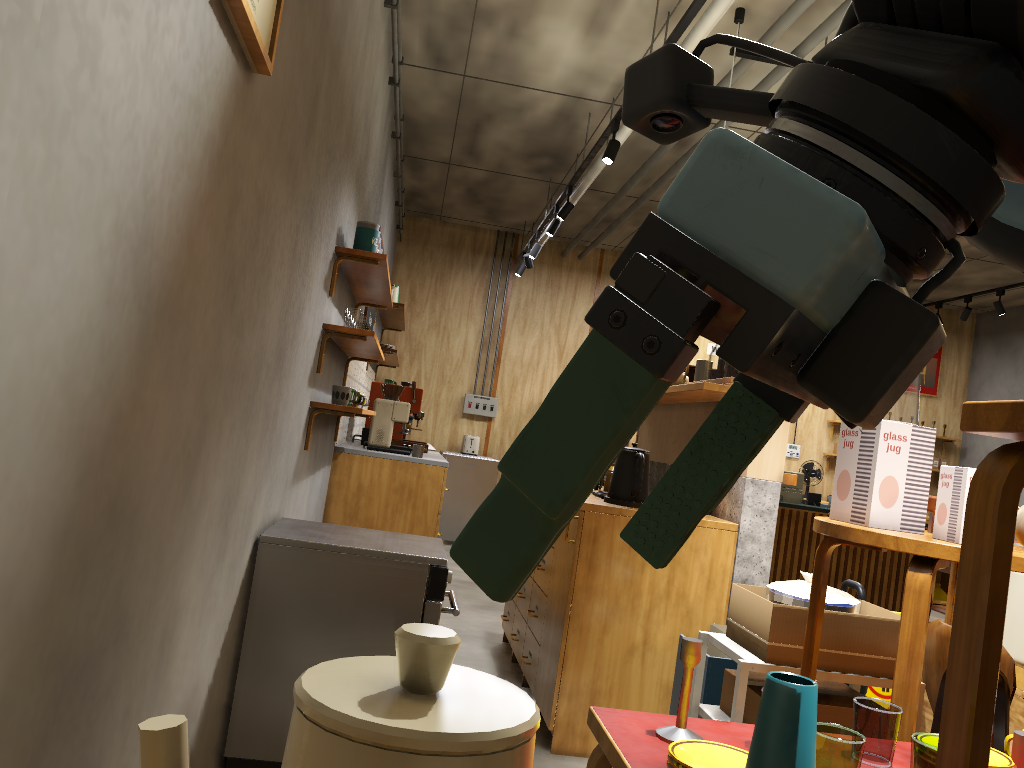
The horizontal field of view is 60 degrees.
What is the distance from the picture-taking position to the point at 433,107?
5.78 metres

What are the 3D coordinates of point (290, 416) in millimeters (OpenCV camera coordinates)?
(-715, 105, 2845)

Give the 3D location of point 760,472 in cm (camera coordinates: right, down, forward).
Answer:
(92.4, 32.9, 327.7)

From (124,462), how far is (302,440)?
2101mm

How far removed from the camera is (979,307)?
9285 millimetres

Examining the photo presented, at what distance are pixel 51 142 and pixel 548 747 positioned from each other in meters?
2.89

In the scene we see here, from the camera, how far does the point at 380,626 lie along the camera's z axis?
2.52 metres

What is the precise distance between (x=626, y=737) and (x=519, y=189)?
6.51 metres

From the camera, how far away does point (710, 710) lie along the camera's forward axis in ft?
8.54

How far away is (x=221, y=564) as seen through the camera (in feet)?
6.69

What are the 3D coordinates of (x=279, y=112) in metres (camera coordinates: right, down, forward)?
(-0.501, -0.586, 1.901)

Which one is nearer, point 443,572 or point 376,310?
point 443,572

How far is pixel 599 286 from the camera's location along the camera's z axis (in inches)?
358.75

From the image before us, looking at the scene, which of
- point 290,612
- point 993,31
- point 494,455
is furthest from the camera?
point 494,455

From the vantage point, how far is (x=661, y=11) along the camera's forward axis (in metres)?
4.10

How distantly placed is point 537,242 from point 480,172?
28.53 inches

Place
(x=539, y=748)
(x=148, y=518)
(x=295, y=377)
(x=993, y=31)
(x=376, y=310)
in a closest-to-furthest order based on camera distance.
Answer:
(x=993, y=31) < (x=148, y=518) < (x=295, y=377) < (x=539, y=748) < (x=376, y=310)

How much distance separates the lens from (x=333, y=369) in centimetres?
410.2

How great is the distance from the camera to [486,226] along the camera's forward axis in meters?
8.92

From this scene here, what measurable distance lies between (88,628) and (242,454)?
0.95 meters

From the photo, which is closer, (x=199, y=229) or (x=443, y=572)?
(x=199, y=229)

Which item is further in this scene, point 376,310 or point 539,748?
point 376,310

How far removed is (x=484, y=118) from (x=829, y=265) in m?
5.90
